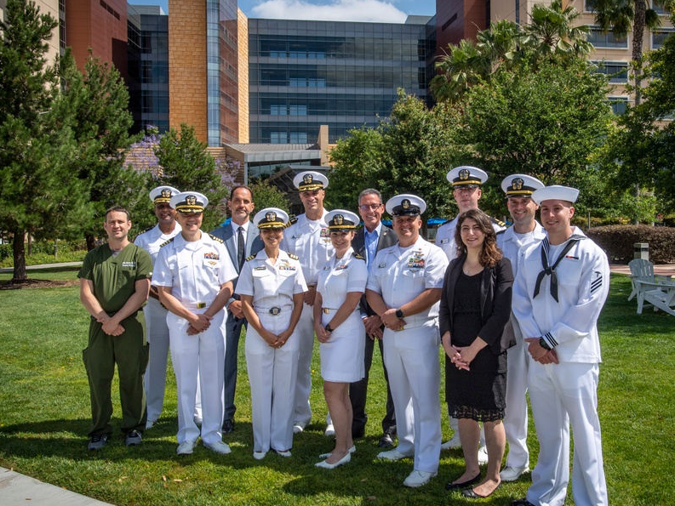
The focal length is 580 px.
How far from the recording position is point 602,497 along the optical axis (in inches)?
150

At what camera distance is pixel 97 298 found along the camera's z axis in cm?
547

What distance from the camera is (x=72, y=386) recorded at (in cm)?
776

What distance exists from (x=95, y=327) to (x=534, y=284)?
12.8ft

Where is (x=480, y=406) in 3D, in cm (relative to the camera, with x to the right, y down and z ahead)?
(104, 112, 424)

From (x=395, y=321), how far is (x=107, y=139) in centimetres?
2236

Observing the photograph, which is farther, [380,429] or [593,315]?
[380,429]

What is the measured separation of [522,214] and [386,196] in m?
20.1

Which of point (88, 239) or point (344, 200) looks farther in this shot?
point (344, 200)

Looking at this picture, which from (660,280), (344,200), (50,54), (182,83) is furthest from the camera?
(182,83)

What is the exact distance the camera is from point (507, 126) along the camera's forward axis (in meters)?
17.5

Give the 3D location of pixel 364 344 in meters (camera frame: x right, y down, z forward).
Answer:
(0.25, 0.83, 5.32)

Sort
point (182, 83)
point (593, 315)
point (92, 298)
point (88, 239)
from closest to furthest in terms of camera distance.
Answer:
point (593, 315), point (92, 298), point (88, 239), point (182, 83)

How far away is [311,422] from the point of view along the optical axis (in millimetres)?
6380

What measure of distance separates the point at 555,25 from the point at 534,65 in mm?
2122

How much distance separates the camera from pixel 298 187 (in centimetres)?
632

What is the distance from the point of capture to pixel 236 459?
5205mm

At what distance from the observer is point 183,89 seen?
221 ft

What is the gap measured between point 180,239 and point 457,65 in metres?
25.1

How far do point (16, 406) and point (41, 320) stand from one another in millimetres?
6822

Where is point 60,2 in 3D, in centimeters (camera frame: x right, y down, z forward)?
(-3026, -2737, 6460)

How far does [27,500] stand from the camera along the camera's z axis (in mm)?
4456

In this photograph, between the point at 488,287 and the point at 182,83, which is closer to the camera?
the point at 488,287
